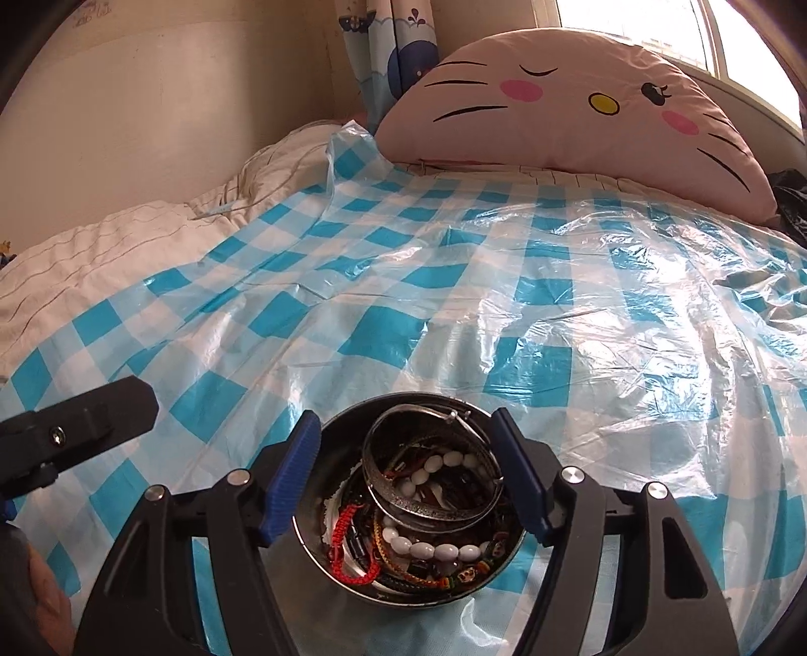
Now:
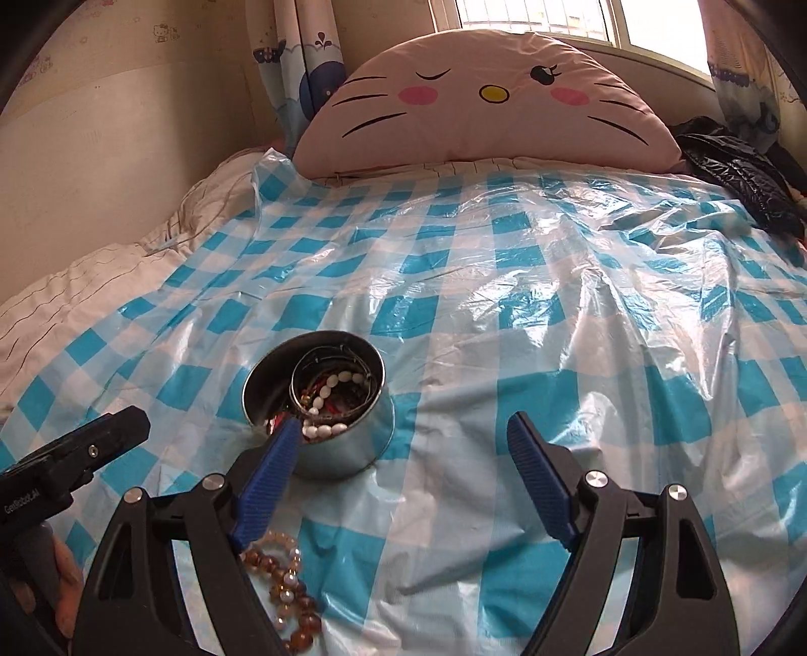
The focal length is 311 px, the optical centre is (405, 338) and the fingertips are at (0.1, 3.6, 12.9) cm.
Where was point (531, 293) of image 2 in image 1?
[675, 367]
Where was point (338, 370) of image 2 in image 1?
[442, 446]
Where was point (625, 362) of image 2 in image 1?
[766, 483]
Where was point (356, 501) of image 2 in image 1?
[446, 646]
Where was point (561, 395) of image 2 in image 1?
[713, 528]
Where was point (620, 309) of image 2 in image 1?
[765, 410]
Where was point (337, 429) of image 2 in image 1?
[443, 553]
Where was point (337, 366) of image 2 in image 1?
[441, 437]
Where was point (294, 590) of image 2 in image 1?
out of view
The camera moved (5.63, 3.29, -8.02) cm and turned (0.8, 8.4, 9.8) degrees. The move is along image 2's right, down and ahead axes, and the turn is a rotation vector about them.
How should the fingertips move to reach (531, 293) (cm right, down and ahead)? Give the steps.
Same point in image 1: (675, 367)
Lens distortion: too large to triangulate
Estimated depth: about 26.6 cm
Right of the camera: about 11.5 cm
Down from the camera: about -4.1 cm
From the fingertips = (right, down, depth) - fingertips = (11.5, -4.1, 26.6) - (0.1, 3.6, 12.9) = (11.4, -7.7, 13.7) cm
Between the fingers? no
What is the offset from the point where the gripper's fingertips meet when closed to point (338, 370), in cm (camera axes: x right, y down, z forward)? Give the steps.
Same point in image 1: (442, 446)
Lens distortion: small
Corrected for the turn = (442, 446) rotated by (-0.8, -8.4, -9.8) degrees = (415, 446)
Parallax in x = 415 - 338 = 77 px
Pixels from centre = 415 - 405 = 10 px
Depth = (focal length * move right - pixels from centre * move ahead) / parallax = (311 * 5.63 - 10 * (-8.02)) / 77 = (1750.93 - (-80.2)) / 77 = 1831.13 / 77 = 23.8 cm
Right of the camera = (x - centre x) * depth / focal length = (338 - 405) * 23.8 / 311 = -5.1 cm
Down from the camera = (y - centre y) * depth / focal length = (370 - 338) * 23.8 / 311 = 2.4 cm
From the fingertips = (right, down, depth) - fingertips = (-5.1, 2.4, 23.8) - (0.1, 3.6, 12.9) = (-5.2, -1.2, 10.9) cm
Between the fingers? no
